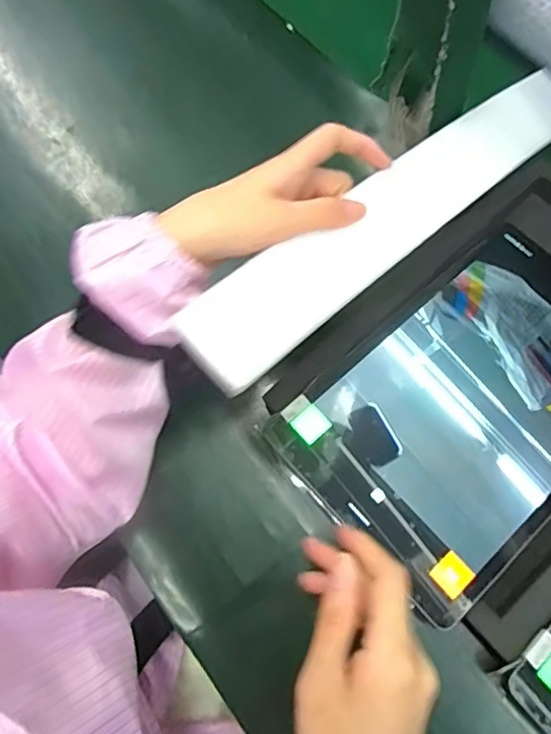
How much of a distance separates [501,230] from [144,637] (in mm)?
426

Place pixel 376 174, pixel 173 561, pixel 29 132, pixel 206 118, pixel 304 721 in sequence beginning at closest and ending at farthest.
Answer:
pixel 304 721, pixel 376 174, pixel 173 561, pixel 29 132, pixel 206 118

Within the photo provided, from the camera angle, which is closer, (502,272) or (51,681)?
(51,681)

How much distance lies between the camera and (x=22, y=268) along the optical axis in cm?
53.7

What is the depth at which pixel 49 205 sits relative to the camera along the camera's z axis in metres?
0.538

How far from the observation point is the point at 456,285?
424 millimetres

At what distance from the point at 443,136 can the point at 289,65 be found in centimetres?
30.5

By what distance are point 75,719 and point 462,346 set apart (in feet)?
1.025

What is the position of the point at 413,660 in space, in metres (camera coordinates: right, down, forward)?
(0.064, 0.134, 0.273)

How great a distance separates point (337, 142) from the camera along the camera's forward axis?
35.2cm

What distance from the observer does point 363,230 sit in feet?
1.133

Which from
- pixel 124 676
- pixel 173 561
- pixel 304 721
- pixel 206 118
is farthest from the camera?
pixel 206 118

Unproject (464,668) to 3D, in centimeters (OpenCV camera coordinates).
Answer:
(12.5, 19.8, 38.9)

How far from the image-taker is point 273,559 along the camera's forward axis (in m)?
0.416

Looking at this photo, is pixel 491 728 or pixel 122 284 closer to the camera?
pixel 122 284

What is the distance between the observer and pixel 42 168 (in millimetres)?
546

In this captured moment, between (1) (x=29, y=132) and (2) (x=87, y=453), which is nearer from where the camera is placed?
(2) (x=87, y=453)

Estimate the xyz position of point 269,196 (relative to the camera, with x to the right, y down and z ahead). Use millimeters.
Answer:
(-3, -98, 329)

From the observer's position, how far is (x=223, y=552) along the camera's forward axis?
418 millimetres

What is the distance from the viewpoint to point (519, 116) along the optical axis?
0.418m

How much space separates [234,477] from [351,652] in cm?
16.9

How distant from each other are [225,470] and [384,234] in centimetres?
20.3

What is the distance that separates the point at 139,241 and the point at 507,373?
0.261m
